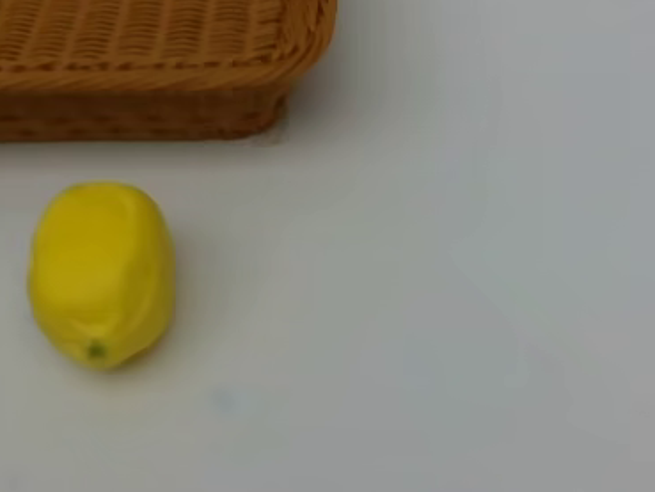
Locate a tan basket and estimate the distance from the camera (centimetres).
Answer:
(41, 111), 51.0 centimeters
